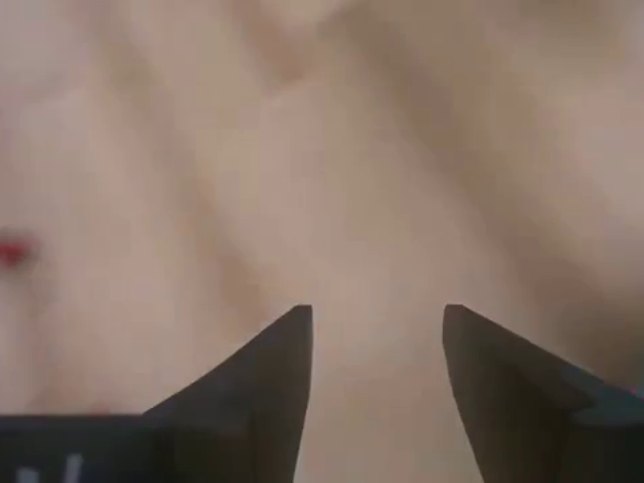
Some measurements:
Question: How much further from the lens than the spot at 475,396 is the spot at 460,130? Use inches. No need to be exact.
Answer: Approximately 5 inches.

Question: How much further from the lens than the spot at 527,379 is the spot at 211,165? Use inches. No need to be exact.
Answer: Approximately 7 inches.

Question: How much further from the lens than the spot at 505,153 is the spot at 35,177? Use inches. No need to be exact.
Answer: Approximately 3 inches.

Question: Quick one: depth of the spot at 358,329? Use inches. No need to be exact.
Answer: Approximately 8 inches.

Question: How far do you reckon the spot at 527,379 is from the spot at 358,329? Use inches. No need to be exact.
Answer: Approximately 6 inches.

